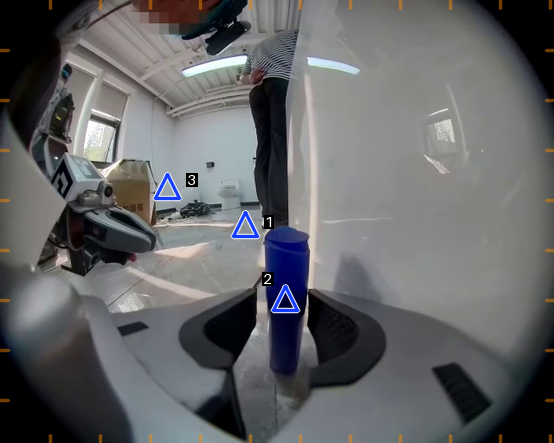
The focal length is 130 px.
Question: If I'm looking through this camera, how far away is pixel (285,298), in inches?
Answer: 3.2 inches

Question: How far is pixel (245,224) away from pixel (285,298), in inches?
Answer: 36.8 inches

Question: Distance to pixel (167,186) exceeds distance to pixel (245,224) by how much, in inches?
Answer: 60.2 inches

